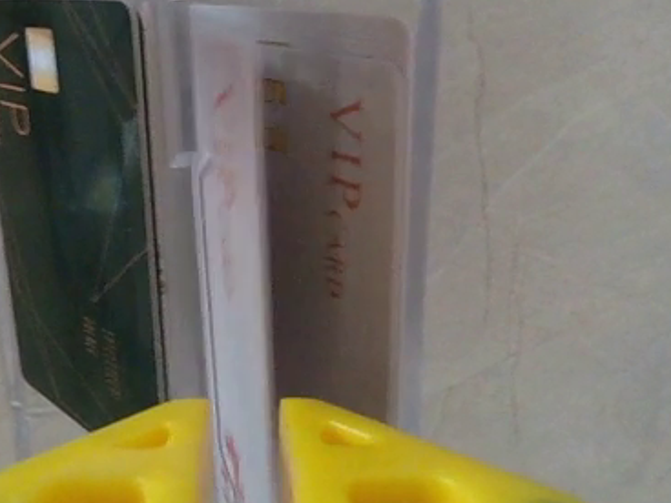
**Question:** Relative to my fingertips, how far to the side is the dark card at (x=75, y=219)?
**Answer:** Left: 3.0 cm

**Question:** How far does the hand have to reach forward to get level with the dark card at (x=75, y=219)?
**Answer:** 4.2 cm

